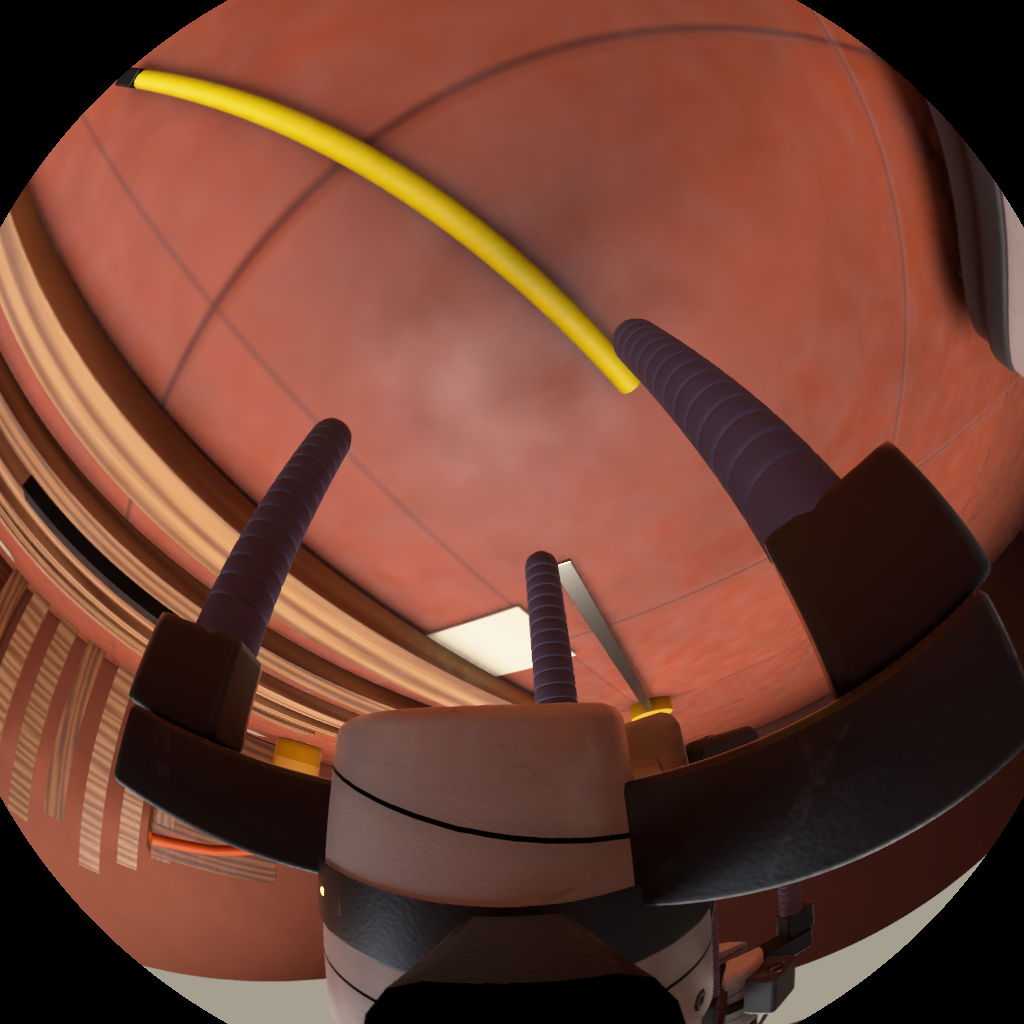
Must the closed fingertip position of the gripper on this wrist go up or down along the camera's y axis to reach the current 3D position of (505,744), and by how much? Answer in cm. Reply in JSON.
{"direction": "down", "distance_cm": 5.1}

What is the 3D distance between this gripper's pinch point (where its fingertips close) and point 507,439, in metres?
0.091

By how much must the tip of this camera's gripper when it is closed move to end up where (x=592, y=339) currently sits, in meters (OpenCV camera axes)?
(0.047, -0.067, 0.029)

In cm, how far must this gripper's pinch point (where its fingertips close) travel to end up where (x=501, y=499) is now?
12.4

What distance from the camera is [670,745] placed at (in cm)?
4.7

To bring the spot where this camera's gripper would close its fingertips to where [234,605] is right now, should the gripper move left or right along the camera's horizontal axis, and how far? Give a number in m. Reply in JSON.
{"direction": "left", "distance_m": 0.056}

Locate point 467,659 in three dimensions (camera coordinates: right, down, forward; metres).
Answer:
(-0.060, 0.199, 0.445)

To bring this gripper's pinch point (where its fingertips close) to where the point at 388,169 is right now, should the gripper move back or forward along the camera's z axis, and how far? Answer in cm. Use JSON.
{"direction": "back", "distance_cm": 3.8}

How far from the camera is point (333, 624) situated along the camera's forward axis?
0.316 metres

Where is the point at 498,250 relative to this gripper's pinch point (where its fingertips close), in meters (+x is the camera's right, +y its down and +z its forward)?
(-0.002, -0.100, -0.004)

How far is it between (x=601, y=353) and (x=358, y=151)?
167 millimetres

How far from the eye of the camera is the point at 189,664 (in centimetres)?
4.5

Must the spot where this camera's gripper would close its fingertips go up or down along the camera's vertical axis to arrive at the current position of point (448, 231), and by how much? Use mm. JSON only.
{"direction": "up", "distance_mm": 110}

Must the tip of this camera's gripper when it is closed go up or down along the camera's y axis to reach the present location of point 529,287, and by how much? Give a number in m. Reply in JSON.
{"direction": "up", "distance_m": 0.086}

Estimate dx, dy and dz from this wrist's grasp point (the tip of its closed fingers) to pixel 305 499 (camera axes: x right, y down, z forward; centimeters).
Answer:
(-5.5, 2.0, -4.9)

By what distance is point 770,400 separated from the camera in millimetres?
203

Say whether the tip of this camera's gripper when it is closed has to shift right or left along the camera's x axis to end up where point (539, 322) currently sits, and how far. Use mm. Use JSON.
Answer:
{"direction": "right", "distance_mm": 20}

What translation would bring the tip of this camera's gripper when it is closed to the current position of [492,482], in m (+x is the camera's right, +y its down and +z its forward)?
(-0.009, 0.003, 0.112)
